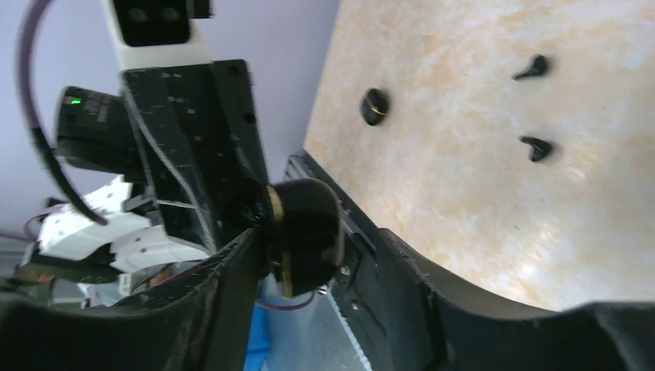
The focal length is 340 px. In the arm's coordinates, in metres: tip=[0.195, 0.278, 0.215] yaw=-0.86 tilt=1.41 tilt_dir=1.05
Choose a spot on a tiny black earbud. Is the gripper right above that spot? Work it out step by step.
Tiny black earbud: pixel (537, 69)
Where the gripper would land: (576, 259)
Offset right in the image ≈ 0.013 m, after correcting for the viewing angle (in raw pixels, the point is left of the landing spot)
Offset up in the image ≈ 0.148 m
Image right, in the arm's axes = (cos(yaw), sin(yaw)) = (cos(-0.86), sin(-0.86)) = (0.652, -0.758)
Image up, in the arm's axes = (-sin(yaw), cos(yaw)) = (0.758, 0.652)
Move = offset right · image right + offset up · image up = 0.013 · (0.652, -0.758) + 0.148 · (0.758, 0.652) = (0.121, 0.087) m
Target = tip + move = (0.195, 0.278) + (0.121, 0.087) = (0.316, 0.365) m
Length of the move = √(0.121² + 0.087²) = 0.149 m
Lined up (within 0.02 m)? 0.149 ≥ 0.02, so no
